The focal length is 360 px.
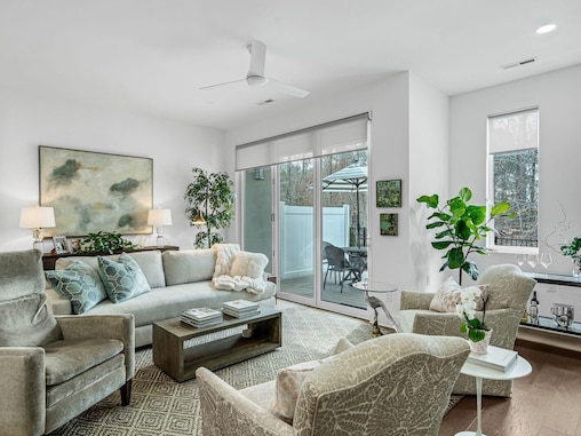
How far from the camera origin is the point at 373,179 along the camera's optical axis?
4317 millimetres

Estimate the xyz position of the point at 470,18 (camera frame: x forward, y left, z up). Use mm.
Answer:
(2915, -1465, 1616)

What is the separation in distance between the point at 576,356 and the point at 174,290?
13.2 feet

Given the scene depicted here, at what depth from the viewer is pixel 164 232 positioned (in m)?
5.77

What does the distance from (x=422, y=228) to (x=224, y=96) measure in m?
3.02

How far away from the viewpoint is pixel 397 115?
406 centimetres

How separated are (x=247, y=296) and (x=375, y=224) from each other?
175 cm

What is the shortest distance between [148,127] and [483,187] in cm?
489

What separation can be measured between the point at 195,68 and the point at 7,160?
8.65 ft

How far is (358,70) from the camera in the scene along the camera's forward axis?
3.96m

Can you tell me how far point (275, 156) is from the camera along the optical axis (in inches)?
222

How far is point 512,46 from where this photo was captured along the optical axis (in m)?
3.38

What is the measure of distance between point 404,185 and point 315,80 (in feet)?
5.31

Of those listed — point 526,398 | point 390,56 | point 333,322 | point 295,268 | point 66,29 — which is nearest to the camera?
point 526,398

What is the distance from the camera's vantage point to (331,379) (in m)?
0.94

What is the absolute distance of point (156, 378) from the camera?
282 cm

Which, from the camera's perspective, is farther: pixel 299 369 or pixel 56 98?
pixel 56 98

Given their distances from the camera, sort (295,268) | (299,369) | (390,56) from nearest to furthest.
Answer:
(299,369), (390,56), (295,268)

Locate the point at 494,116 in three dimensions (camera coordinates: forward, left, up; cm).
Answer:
(441, -253, 126)

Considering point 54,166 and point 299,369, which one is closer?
point 299,369

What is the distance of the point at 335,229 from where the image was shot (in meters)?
4.98

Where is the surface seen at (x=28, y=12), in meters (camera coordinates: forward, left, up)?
(2.82, 2.04, 1.60)

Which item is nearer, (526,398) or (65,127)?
(526,398)
